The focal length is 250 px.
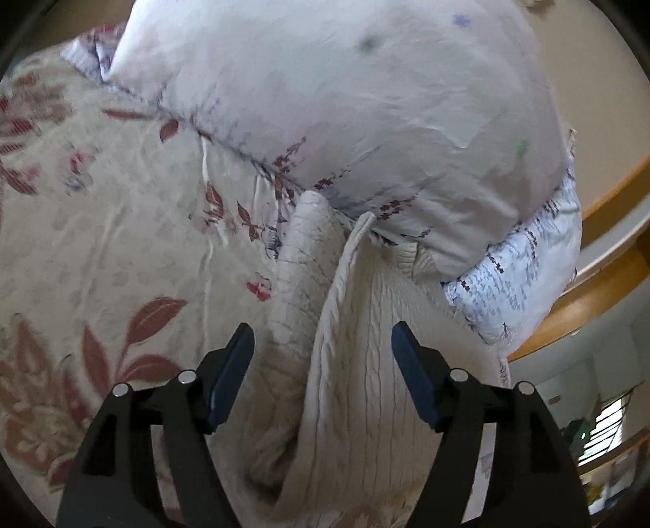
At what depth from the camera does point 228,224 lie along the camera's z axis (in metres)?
0.148

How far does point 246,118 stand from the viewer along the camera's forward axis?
147 millimetres

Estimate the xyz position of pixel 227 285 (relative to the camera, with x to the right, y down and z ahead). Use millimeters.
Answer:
(-53, 11, 131)

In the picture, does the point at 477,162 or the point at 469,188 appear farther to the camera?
the point at 469,188

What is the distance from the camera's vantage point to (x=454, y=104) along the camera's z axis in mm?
137

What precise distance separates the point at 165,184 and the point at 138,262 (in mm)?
56

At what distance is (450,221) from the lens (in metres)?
0.235

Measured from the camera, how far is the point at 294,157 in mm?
176

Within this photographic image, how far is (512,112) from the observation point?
5.48 inches

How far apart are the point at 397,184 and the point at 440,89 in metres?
0.087

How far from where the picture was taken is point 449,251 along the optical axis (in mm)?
280

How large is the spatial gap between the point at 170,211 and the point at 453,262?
31.5cm

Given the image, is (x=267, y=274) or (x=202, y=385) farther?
(x=267, y=274)

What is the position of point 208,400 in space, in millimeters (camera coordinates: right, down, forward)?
(-36, 42, 64)

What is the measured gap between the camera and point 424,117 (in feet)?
0.474

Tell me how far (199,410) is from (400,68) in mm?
204

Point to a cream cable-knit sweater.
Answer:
[365, 365]

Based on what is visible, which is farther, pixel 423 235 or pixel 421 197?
pixel 423 235

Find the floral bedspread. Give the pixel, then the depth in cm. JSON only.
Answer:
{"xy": [121, 243], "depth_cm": 9.6}
